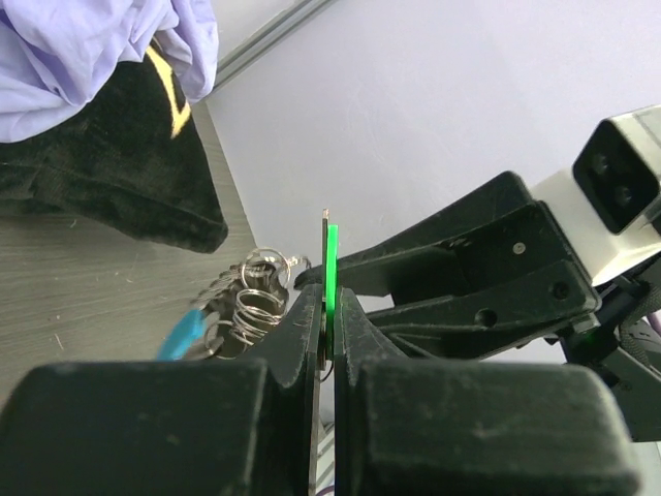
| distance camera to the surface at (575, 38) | 0.580 m. |
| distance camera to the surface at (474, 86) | 0.639 m. |
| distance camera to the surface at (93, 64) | 0.231 m. |
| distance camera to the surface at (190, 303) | 0.560 m. |
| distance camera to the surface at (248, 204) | 0.826 m. |
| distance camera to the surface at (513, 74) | 0.615 m. |
